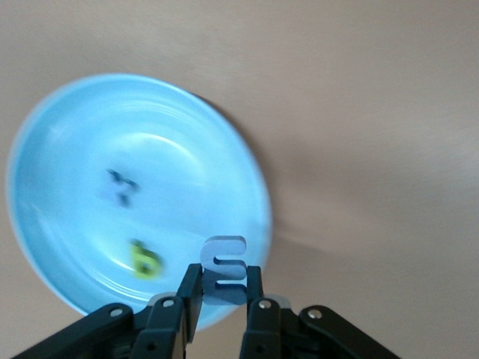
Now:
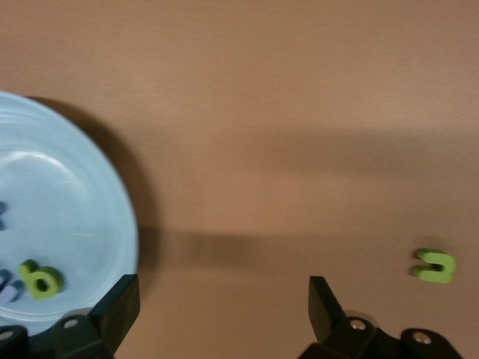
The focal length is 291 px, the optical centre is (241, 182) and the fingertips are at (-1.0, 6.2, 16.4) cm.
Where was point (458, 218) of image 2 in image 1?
out of view
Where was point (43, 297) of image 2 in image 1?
[145, 279]
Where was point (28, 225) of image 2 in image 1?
[148, 210]
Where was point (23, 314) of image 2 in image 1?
[127, 289]
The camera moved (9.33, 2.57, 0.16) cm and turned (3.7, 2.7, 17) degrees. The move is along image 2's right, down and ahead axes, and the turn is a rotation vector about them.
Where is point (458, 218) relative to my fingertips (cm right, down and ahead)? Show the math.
Match in image 1: out of view, so can't triangulate
Depth by eye ~ 21.4 cm
Right of the camera ~ 16.1 cm
Down from the camera ~ 2.7 cm
From the fingertips = (right, down, depth) - fingertips = (16.1, 2.7, 21.4) - (-1.0, 6.2, 16.4) = (17.1, -3.5, 5.0) cm
Between the fingers? no
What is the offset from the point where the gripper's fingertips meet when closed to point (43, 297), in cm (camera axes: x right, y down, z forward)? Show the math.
Match in image 1: (145, 279)
Lens distortion: small
Corrected for the turn = (145, 279) rotated by (-3.7, -2.7, -17) degrees = (164, 329)
Shift in x = 164 - 43 = 121 px
Pixels from centre = 164 - 241 = -77 px
Depth = (focal length * move right - pixels from centre * move ahead) / shift = (291 * 9.33 - (-77) * 0.16) / 121 = (2715.03 - (-12.32)) / 121 = 2727.35 / 121 = 22.5 cm
Right of the camera ~ -15.5 cm
Down from the camera ~ 9.0 cm
From the fingertips = (right, down, depth) - fingertips = (-15.5, 9.0, 22.5) - (-1.0, 6.2, 16.4) = (-14.5, 2.8, 6.1) cm
Between the fingers? no
